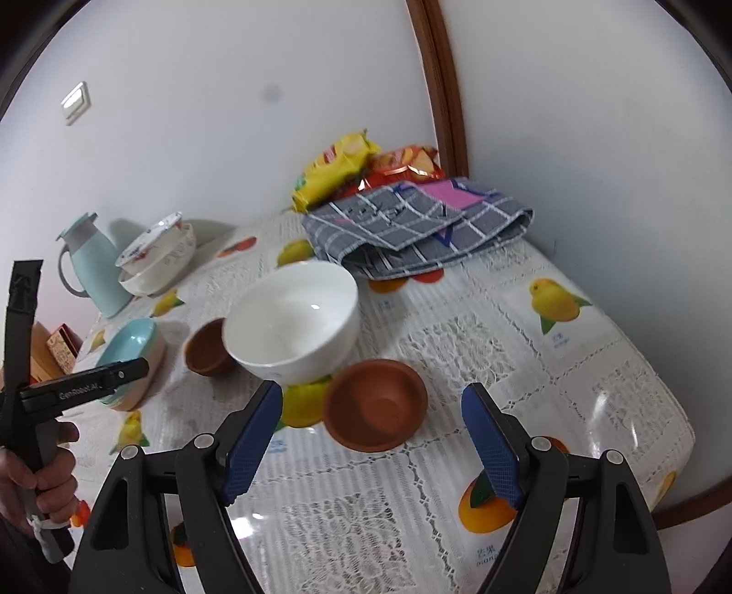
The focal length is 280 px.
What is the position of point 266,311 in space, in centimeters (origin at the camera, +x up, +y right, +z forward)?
(0.0, -10.3, 26.3)

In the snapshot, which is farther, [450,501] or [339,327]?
[339,327]

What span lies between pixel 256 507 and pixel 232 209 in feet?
1.924

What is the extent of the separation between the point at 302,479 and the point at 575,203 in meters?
0.486

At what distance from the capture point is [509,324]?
8.99 inches

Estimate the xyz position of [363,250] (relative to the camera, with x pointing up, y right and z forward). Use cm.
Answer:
(7.0, -1.0, 31.7)

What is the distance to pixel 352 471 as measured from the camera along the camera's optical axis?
17.4 cm

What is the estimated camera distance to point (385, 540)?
13.5 centimetres

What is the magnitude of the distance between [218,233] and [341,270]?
19.15 inches

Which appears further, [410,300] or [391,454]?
[410,300]

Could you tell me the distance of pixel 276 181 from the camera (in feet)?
1.783

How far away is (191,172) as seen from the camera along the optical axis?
465mm

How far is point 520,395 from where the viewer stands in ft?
0.595

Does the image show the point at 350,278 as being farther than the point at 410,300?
No

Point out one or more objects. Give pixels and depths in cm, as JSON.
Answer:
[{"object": "white bowl", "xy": [293, 320], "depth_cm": 27.4}]

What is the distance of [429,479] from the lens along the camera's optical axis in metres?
0.160

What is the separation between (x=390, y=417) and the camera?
19.4 centimetres

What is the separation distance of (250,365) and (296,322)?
3.69 inches
